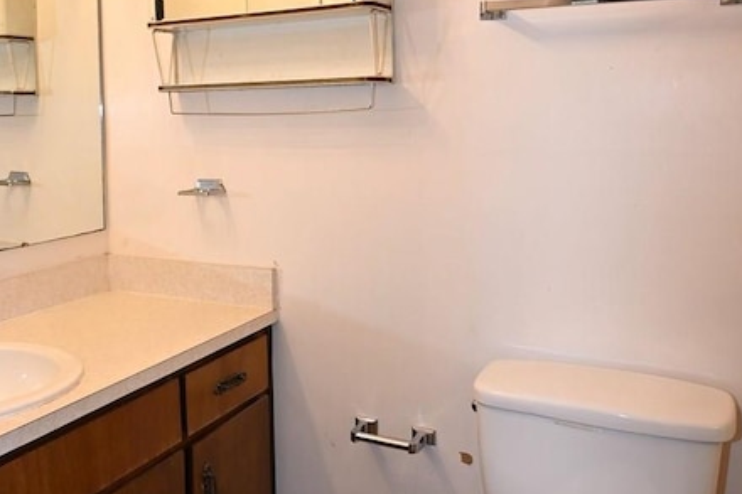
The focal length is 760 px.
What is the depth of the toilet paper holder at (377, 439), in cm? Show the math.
Edge pixels: (350, 429), (437, 445)
Physical size ≈ 21.4 cm
Apparent size = √((437 - 350)² + (445 - 429)²) = 88 px
Depth = focal length × physical size / apparent size = 760 × 21.4 / 88 = 184.8 cm
